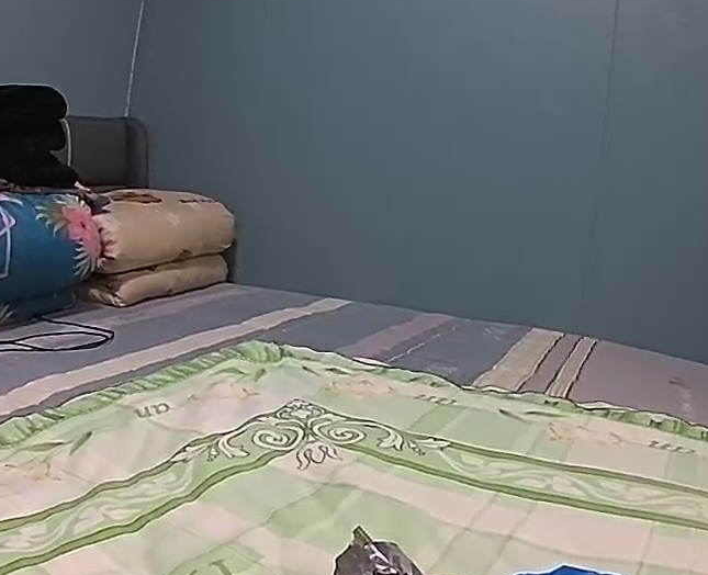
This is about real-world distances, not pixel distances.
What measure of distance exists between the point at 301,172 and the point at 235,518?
5.786ft

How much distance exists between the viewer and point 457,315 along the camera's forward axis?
6.650ft

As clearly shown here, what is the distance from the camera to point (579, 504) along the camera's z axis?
64.4 cm

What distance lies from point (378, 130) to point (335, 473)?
156.9cm

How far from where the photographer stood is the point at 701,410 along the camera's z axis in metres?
1.161

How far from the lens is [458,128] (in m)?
1.988

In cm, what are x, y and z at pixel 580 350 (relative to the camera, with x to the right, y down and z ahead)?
(56.4, 14.7, 162.3)

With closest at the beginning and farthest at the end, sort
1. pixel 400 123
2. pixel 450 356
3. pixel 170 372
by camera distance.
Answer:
pixel 170 372 < pixel 450 356 < pixel 400 123

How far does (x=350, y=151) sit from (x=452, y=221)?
41.7cm

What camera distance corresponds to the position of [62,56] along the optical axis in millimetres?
2320

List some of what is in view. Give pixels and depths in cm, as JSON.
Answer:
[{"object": "green quilt", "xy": [212, 514], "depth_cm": 61.3}]

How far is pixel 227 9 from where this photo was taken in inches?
93.84

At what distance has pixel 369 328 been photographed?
1.742 metres

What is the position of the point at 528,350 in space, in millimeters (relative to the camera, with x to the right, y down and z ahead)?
(422, 147, 1597)

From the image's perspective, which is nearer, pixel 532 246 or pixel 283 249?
pixel 532 246

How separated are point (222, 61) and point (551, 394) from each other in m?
1.818

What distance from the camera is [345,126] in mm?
2170

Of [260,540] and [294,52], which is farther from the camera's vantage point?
[294,52]
